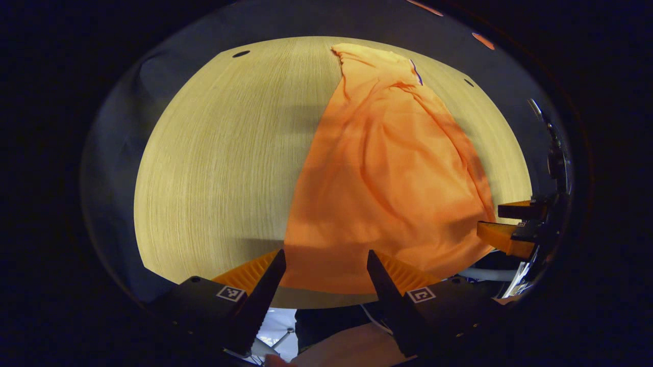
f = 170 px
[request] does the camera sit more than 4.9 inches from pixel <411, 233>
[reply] Yes
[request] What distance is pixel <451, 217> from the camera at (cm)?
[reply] Approximately 17.6 centimetres.
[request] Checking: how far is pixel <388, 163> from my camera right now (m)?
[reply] Estimated at 0.189 metres.
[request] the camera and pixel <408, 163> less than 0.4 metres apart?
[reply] Yes
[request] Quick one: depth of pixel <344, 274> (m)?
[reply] Around 0.160 metres.
